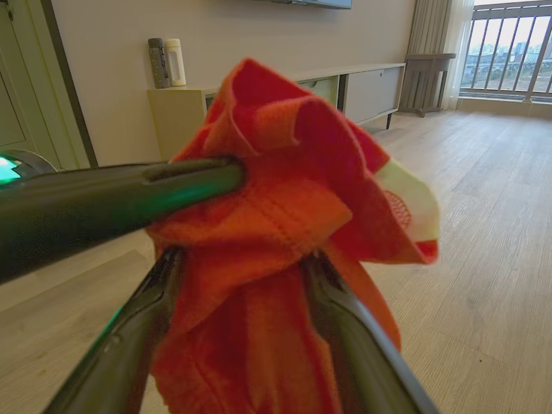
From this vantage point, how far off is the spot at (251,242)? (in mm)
Estimated at 94 mm.

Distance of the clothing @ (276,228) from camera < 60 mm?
No.

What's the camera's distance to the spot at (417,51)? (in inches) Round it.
130 in.

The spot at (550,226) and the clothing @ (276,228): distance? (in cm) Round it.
Close to 154 cm.

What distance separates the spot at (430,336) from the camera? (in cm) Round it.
The depth is 75 cm.

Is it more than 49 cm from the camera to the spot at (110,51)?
Yes.

